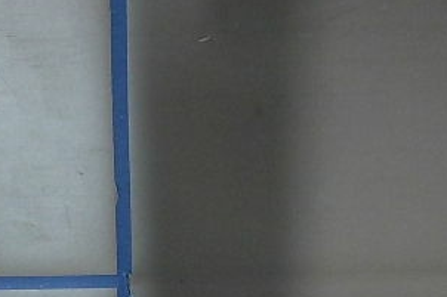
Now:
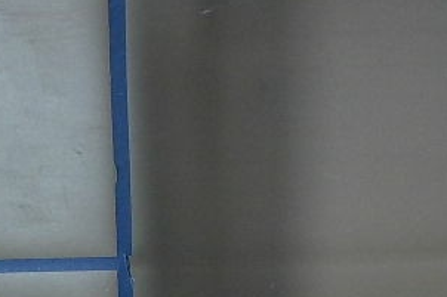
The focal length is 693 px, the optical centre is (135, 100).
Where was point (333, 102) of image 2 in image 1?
[326, 127]
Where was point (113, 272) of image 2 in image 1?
[113, 290]
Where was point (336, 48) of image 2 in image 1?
[329, 75]
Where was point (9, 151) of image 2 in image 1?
[14, 172]
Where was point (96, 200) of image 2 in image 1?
[98, 219]
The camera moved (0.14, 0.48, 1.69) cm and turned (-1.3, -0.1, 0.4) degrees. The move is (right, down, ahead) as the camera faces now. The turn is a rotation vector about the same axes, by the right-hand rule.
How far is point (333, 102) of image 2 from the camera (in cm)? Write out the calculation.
Match in image 1: (326, 127)
Lens distortion: small
Corrected for the turn = (326, 127) rotated by (1.3, 0.1, -0.4) degrees = (327, 110)
Parallax in y = 110 - 102 = 8 px, too small to triangulate
Depth ~ 42.0 cm
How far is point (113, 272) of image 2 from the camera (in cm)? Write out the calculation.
Match in image 1: (113, 290)
Lens distortion: small
Corrected for the turn = (113, 290) rotated by (1.3, 0.1, -0.4) degrees = (116, 273)
Parallax in x = 116 - 113 = 3 px, too small to triangulate
Depth ~ 45.7 cm
